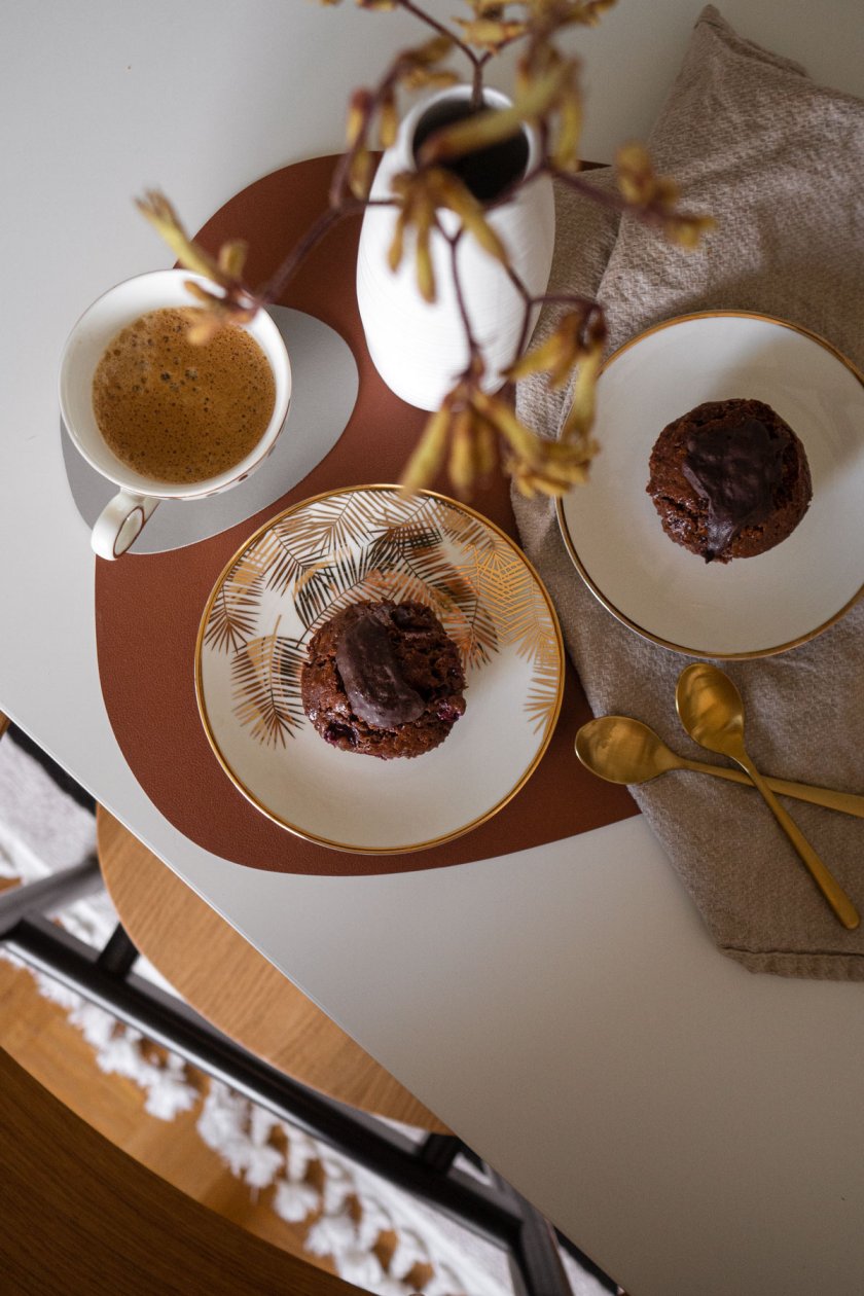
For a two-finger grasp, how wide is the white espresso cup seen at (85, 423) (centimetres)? 9.2
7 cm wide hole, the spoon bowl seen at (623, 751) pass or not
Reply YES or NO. YES
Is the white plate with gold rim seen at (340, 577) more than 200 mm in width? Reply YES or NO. NO
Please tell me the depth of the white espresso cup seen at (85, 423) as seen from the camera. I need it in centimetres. 50.7
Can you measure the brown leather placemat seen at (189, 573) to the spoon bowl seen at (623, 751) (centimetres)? 20.5
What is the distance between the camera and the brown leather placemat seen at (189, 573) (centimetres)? 54.7
